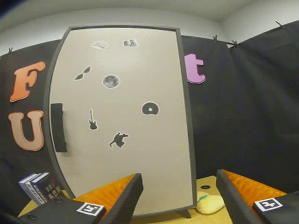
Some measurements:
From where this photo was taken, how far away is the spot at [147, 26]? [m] 0.427 m.
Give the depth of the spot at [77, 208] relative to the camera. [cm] 7.0 cm.
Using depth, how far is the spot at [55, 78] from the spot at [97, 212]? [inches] 15.5 in.
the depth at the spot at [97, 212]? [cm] 6.8 cm.
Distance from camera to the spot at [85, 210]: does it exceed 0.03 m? Yep.
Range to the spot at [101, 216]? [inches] 2.7 in.
